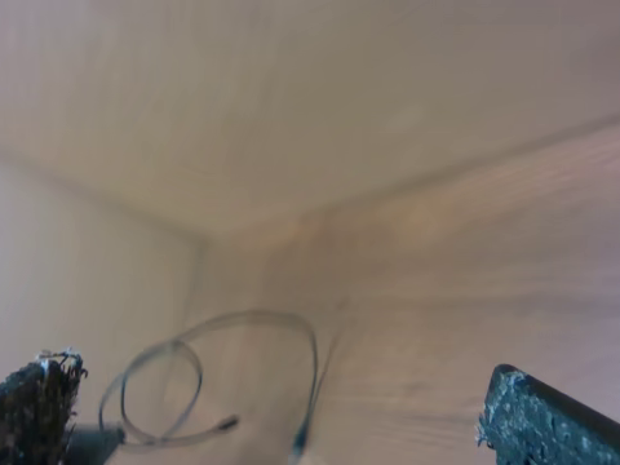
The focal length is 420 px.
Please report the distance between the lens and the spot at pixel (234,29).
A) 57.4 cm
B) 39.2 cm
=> B
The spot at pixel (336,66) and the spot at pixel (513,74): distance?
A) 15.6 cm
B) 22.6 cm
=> A
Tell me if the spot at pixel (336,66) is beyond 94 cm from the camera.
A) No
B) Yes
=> A
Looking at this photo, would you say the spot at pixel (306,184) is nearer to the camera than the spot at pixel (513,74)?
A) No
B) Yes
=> A
